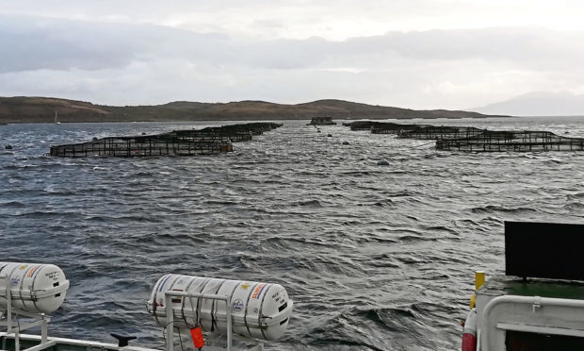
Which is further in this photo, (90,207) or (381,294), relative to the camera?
(90,207)

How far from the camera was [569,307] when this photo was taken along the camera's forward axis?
25.8 ft

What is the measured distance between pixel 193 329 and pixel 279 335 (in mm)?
1875

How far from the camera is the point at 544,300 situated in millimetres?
7867

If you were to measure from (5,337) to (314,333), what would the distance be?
454 inches

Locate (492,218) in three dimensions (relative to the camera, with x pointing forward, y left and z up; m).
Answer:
(47.03, -16.17, -3.46)

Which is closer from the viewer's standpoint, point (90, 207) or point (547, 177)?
point (90, 207)

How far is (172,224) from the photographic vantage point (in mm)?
47656

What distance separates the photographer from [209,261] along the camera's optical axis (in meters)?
34.0

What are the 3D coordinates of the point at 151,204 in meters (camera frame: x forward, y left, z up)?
(60.78, 14.70, -3.00)

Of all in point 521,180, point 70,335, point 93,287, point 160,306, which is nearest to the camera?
point 160,306

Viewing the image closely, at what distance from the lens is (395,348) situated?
850 inches

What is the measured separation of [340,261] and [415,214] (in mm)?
18379

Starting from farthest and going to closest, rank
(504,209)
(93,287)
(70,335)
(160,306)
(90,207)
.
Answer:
(90,207) → (504,209) → (93,287) → (70,335) → (160,306)

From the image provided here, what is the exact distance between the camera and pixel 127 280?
3059 cm

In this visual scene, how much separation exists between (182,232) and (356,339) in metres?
23.6

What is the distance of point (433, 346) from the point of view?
69.7 ft

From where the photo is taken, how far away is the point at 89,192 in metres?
71.6

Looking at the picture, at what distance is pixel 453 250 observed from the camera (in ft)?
117

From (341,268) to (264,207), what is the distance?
80.5ft

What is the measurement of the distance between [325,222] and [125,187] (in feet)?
116

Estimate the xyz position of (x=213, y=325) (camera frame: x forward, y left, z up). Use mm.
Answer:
(11508, 1554, -2950)

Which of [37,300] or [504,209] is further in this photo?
[504,209]
